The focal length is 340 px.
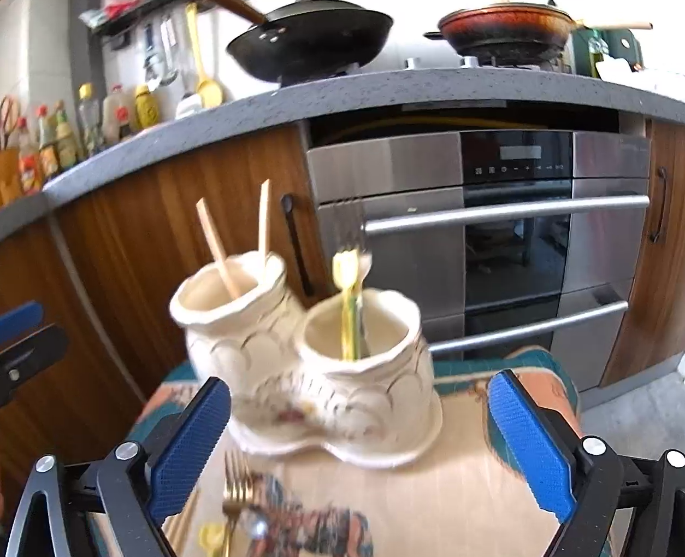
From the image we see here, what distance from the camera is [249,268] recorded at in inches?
9.63

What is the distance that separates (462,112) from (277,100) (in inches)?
12.14

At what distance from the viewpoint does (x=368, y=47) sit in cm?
55.9

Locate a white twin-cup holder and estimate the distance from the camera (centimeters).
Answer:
(306, 378), 20.2 centimeters

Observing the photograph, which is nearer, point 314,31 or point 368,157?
point 368,157

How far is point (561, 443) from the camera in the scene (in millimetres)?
64

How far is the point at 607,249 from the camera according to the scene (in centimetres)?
46.3

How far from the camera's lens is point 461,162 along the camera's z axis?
1.351 feet

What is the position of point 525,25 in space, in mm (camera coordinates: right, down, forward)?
(344, -497, 442)

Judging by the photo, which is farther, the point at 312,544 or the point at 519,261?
the point at 519,261

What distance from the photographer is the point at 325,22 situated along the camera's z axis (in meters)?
0.462

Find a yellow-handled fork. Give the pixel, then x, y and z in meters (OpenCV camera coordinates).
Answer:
(350,301), at (0.006, 0.016, 0.233)

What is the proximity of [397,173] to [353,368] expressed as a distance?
0.313 m

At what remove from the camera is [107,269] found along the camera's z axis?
48.0 cm

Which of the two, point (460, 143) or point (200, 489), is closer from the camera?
point (200, 489)

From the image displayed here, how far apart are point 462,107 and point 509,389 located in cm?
51.9

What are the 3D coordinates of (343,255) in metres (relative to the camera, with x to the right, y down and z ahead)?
(0.001, -0.016, 0.232)

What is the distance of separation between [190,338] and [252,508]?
0.463ft

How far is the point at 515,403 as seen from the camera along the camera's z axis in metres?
0.088
